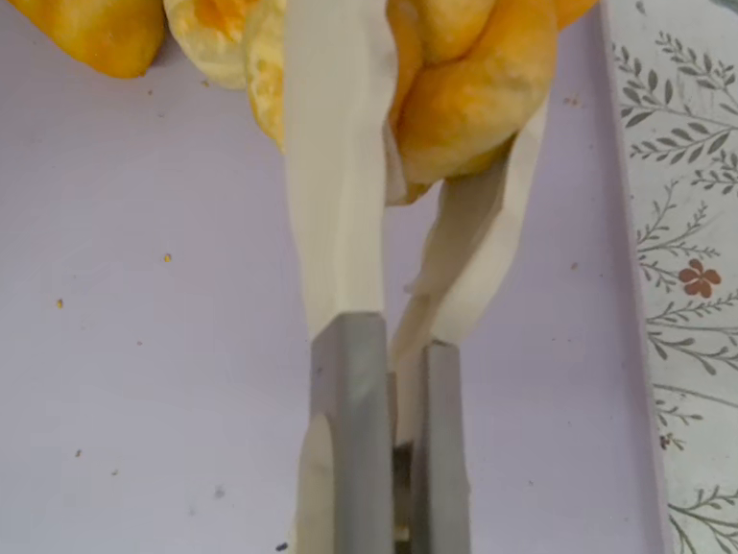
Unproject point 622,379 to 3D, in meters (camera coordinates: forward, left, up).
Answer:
(0.230, -0.092, -0.035)

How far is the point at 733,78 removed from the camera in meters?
0.260

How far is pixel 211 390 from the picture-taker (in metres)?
0.232

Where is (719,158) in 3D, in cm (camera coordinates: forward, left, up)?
(25.2, -13.9, 4.3)

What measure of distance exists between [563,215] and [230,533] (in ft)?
0.532

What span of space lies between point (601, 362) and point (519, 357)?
0.030 metres

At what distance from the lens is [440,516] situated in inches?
3.16

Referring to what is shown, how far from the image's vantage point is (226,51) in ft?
0.741

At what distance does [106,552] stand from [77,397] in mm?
51

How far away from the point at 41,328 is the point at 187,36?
0.111 m

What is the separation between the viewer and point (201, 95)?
25.8 cm

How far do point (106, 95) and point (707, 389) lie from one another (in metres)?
0.252

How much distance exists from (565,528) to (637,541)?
25 mm

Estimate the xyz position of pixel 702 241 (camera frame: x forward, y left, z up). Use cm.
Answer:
(24.4, -12.9, 1.3)

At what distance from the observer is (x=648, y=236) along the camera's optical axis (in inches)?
9.66

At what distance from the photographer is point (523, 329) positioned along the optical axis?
23.5 centimetres

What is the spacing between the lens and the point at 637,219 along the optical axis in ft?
0.811

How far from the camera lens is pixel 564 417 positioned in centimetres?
22.8
